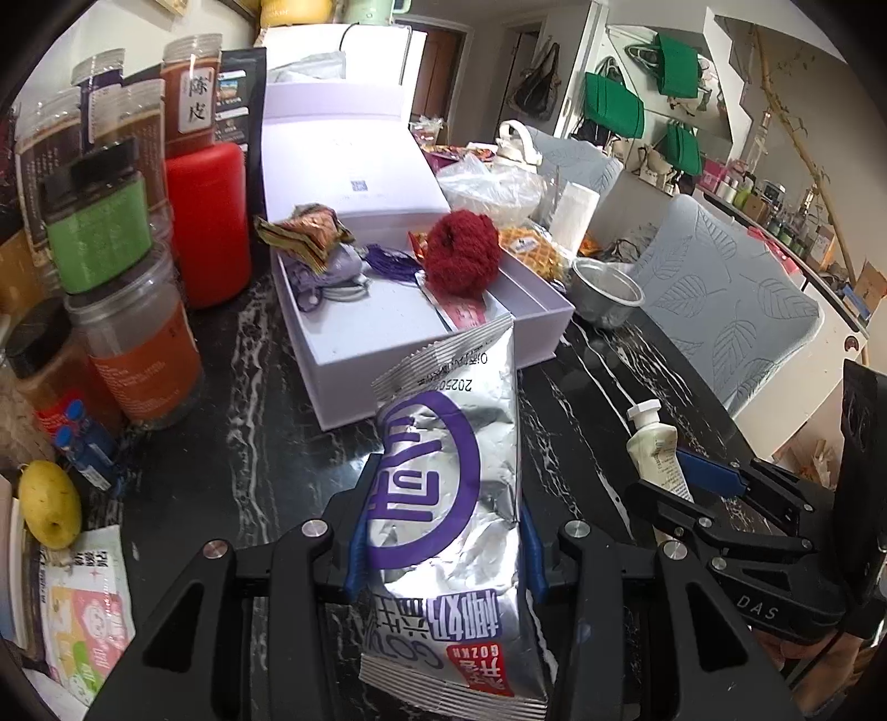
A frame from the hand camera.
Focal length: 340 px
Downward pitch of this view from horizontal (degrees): 43
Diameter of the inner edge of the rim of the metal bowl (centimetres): 9
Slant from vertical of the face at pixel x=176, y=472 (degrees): 90
